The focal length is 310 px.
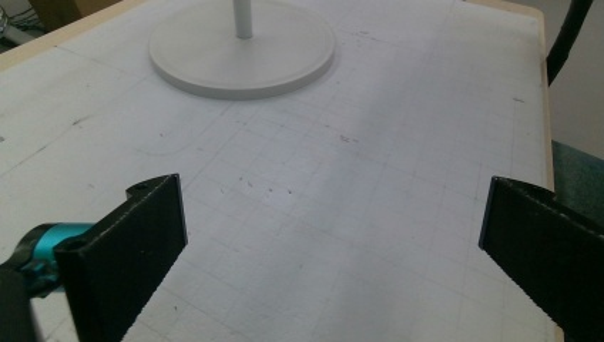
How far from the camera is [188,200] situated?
0.223 metres

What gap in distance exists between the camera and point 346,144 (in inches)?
10.54

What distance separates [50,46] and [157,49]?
0.421 feet

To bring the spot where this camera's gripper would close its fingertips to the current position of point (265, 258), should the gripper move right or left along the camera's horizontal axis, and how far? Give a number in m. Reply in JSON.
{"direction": "left", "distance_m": 0.033}

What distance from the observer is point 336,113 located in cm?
29.4

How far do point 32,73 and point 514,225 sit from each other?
0.417 metres

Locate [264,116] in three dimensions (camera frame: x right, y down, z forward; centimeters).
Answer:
(-3.5, -5.1, 28.6)

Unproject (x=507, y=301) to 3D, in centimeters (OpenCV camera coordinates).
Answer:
(12.5, 7.9, 18.7)

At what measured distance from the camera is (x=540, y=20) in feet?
1.506

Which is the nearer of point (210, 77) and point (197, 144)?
point (197, 144)

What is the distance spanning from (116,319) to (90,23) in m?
0.445

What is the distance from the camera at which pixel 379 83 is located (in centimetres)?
33.0

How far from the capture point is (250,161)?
24.9 cm

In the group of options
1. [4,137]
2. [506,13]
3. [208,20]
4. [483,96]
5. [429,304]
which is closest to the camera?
[429,304]

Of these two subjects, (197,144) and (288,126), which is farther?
(288,126)

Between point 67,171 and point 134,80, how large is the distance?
0.121 meters

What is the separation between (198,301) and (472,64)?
0.379 metres

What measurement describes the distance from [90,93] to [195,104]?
10.4 centimetres

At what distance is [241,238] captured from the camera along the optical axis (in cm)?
20.5

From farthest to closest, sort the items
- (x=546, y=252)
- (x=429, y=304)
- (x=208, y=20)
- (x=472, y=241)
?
(x=208, y=20)
(x=472, y=241)
(x=429, y=304)
(x=546, y=252)

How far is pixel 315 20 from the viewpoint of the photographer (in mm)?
393

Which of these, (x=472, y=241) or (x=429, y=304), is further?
(x=472, y=241)

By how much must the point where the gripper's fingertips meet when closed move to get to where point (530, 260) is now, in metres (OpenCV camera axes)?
(0.038, 0.011, -0.049)

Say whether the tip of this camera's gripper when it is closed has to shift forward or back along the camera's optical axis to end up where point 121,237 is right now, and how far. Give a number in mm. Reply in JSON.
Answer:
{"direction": "back", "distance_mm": 46}

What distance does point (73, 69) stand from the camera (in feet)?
1.049

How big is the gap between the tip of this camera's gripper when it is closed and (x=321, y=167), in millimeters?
136

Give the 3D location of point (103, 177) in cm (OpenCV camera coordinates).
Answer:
(-15.0, 0.5, 23.2)
